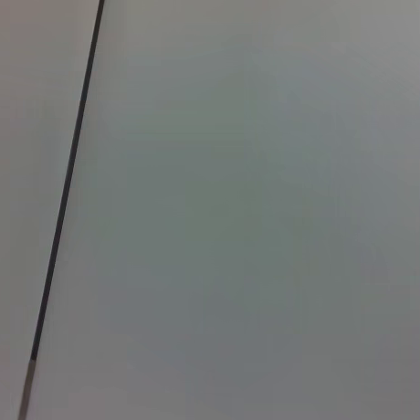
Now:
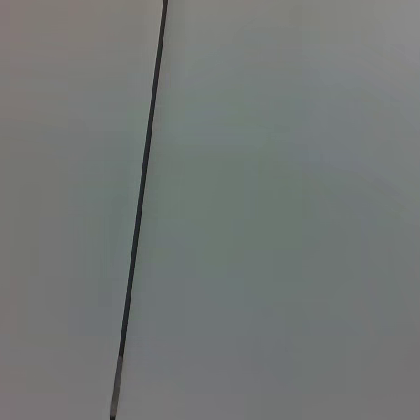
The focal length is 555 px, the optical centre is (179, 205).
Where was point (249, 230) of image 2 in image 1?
[193, 221]
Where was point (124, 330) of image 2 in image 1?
[39, 332]
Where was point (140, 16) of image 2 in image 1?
out of view
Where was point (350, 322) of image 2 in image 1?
[301, 332]
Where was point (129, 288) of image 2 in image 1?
[48, 283]
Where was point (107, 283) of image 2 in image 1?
[21, 276]
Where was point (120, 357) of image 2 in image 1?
[31, 365]
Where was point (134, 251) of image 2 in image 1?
[57, 240]
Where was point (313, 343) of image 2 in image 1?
[259, 355]
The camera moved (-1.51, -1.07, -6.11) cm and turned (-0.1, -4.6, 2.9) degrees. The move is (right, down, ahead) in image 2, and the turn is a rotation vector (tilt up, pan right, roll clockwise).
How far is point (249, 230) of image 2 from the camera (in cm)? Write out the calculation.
Same point in image 1: (193, 221)
Lens distortion: small
Corrected for the turn = (193, 221) rotated by (0.1, 4.6, -2.9) degrees = (239, 218)
Parallax in y = 218 − 230 = -12 px
Pixels from centre = 218 − 205 = 13 px
Depth = (focal length × move down − pixels from centre × move ahead) / parallax = (555 × (-1.07) − 13 × (-6.11)) / (-12) = (-593.85 − (-79.43)) / (-12) = -514.42 / (-12) = 42.9 cm
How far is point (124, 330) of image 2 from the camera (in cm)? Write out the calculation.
Same point in image 1: (39, 332)
Lens distortion: small
Corrected for the turn = (39, 332) rotated by (0.1, 4.6, -2.9) degrees = (92, 335)
Parallax in x = 92 − 124 = -32 px
Pixels from centre = 92 − 179 = -87 px
Depth = (focal length × move right − pixels from centre × move ahead) / parallax = (555 × (-1.51) − (-87) × (-6.11)) / (-32) = (-838.05 − 531.57) / (-32) = -1369.62 / (-32) = 42.8 cm
